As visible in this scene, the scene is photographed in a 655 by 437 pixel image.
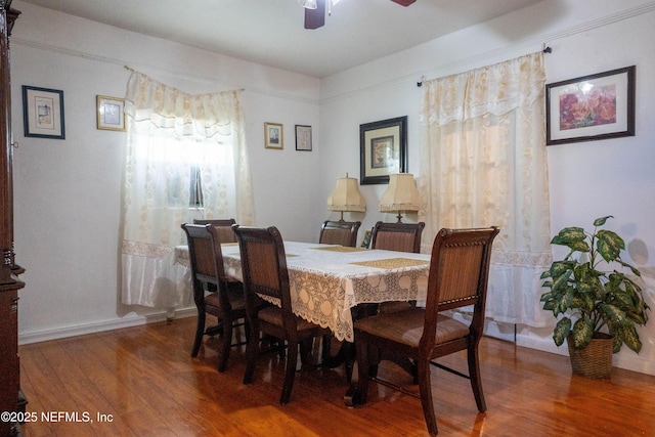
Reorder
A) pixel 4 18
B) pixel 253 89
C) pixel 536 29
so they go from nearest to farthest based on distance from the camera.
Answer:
1. pixel 4 18
2. pixel 536 29
3. pixel 253 89

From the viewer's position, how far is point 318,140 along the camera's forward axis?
521 cm

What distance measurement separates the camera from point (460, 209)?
3.67 meters

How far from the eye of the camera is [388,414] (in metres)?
2.17

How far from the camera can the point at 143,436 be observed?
6.48 ft

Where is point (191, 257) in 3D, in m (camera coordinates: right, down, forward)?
(-0.95, 0.27, 3.13)

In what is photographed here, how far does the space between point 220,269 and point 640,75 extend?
9.40 ft

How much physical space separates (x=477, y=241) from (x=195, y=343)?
2011 millimetres

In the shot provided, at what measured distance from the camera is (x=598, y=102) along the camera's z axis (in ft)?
9.67

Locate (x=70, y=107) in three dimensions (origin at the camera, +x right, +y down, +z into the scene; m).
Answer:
(-2.04, -0.87, 3.53)

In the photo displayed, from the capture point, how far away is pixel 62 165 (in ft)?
11.5

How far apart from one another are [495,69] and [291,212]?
2535mm

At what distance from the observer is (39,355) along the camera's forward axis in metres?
3.05

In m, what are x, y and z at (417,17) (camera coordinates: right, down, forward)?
(0.71, -1.59, 3.53)

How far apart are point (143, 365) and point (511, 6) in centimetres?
361

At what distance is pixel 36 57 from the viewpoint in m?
3.38

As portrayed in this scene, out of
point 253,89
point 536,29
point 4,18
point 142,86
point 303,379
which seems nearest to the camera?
point 4,18

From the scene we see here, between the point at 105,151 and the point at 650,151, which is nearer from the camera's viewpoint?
the point at 650,151

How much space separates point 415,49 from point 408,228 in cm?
192

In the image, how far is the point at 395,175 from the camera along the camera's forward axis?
12.6 feet

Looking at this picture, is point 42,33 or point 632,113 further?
point 42,33

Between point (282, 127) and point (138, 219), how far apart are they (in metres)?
1.86

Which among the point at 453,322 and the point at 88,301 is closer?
the point at 453,322
